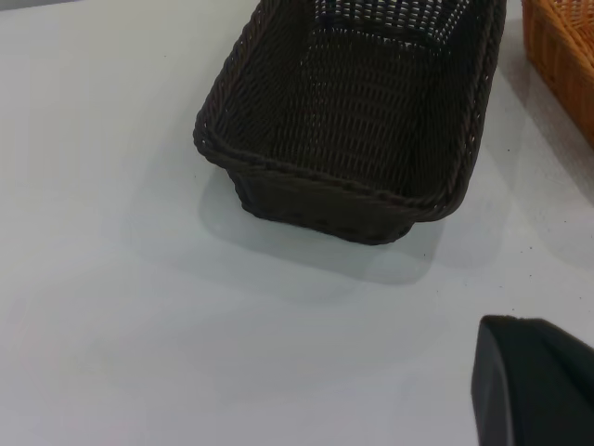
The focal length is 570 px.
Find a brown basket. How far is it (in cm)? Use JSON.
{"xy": [558, 25], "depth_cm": 49.6}
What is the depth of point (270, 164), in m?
0.40
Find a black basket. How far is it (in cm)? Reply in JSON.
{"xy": [341, 118], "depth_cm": 53.9}
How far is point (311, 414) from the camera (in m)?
0.40
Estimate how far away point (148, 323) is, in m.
0.43
